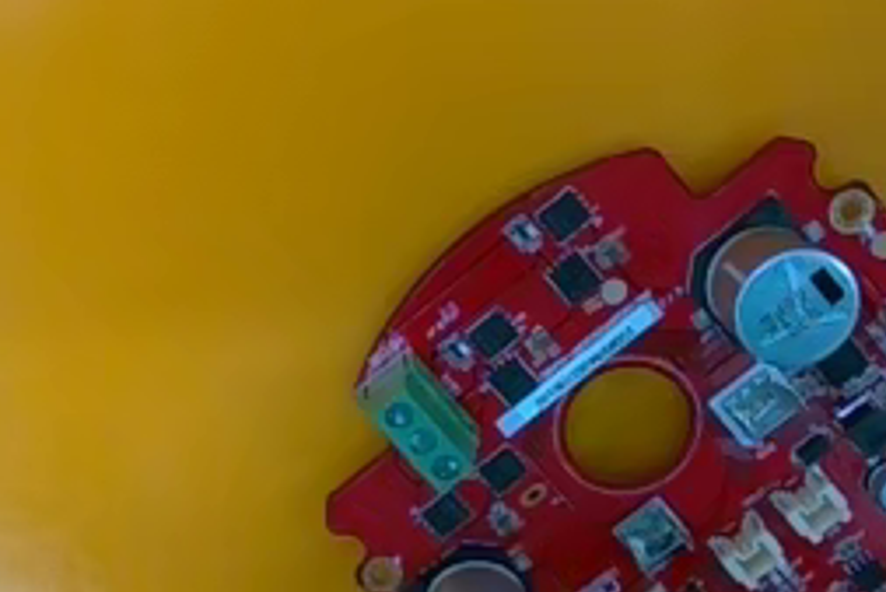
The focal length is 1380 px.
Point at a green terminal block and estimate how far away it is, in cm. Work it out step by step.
Pixel: (432, 432)
Opposite edges: (378, 372), (467, 471)
Span in pixels = √((467 - 378)² + (471 - 372)²) = 133 px
Actual span ≈ 1.9 cm
Distance from the camera = focal length × actual span / span in pixels = 1380 × 1.9 / 133 = 19.7 cm
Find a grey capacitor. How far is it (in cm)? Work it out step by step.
Pixel: (789, 303)
Opposite edges: (730, 239), (836, 346)
Span in pixels = √((836 - 730)² + (346 - 239)²) = 151 px
Actual span ≈ 2.0 cm
Distance from the camera = focal length × actual span / span in pixels = 1380 × 2.0 / 151 = 18.3 cm
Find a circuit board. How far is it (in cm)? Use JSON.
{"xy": [807, 495], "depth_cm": 19.9}
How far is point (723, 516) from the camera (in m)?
0.202
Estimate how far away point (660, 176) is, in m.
0.187
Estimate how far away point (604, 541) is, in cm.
20.4
